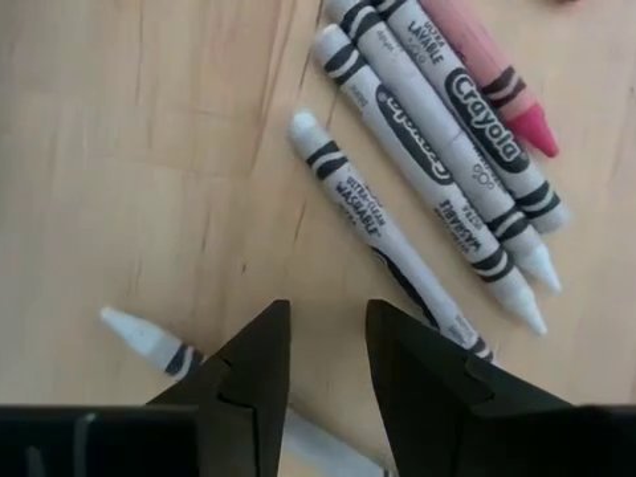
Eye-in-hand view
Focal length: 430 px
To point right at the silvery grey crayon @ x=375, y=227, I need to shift 0.4 inches to the right and 0.9 inches up.
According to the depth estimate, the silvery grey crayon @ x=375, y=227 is 4.0 inches from the camera.
